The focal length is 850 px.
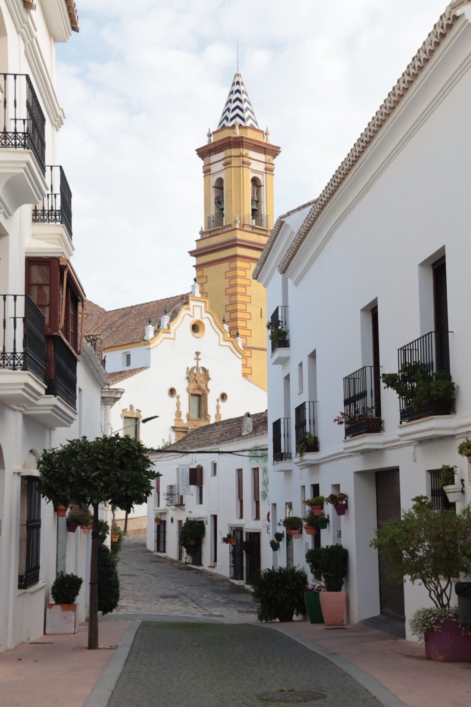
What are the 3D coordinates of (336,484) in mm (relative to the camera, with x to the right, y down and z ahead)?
(2023, 2628, 16969)

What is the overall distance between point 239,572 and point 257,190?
28.2 meters

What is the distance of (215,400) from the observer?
50656 mm

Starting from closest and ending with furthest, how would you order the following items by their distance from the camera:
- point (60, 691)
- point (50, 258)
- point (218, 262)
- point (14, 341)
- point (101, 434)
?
point (60, 691) < point (14, 341) < point (50, 258) < point (101, 434) < point (218, 262)

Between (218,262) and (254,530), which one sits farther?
(218,262)

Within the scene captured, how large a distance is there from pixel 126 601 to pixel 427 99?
57.4 ft

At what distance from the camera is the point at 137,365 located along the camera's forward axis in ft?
164

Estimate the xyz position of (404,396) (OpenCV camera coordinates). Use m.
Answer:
(2.13, 0.55, 10.66)

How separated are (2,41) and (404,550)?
8.47m

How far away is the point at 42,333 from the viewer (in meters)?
12.3

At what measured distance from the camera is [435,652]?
9484 millimetres

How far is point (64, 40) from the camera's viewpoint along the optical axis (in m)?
16.1

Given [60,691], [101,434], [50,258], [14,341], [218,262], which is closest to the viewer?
[60,691]

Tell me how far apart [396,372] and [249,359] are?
4069 cm

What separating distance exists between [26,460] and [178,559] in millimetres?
25939

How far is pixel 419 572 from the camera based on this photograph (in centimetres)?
931

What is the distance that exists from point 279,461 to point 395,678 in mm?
13461

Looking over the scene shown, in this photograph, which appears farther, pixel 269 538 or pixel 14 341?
pixel 269 538

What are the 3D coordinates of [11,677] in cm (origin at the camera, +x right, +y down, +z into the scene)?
(-239, 345, 905)

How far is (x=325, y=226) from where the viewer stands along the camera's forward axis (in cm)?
1700

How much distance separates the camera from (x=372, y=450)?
1383 centimetres

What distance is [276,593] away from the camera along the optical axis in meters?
17.5

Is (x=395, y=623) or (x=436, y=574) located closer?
(x=436, y=574)
